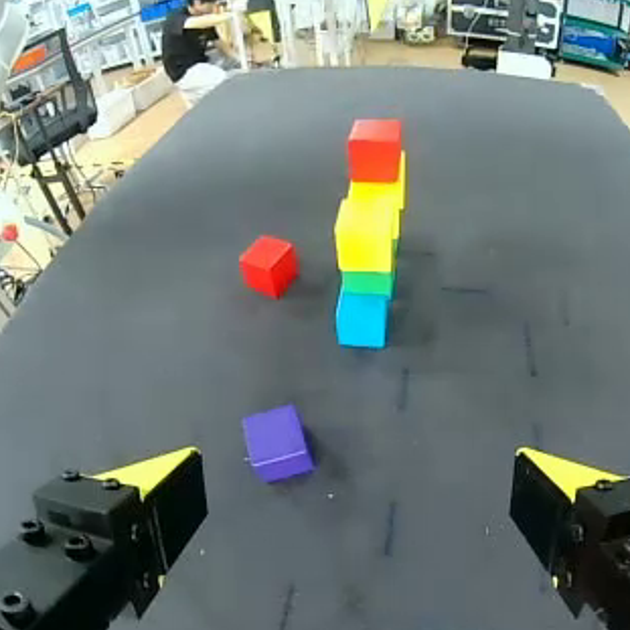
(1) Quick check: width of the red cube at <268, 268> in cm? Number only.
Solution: 4.0
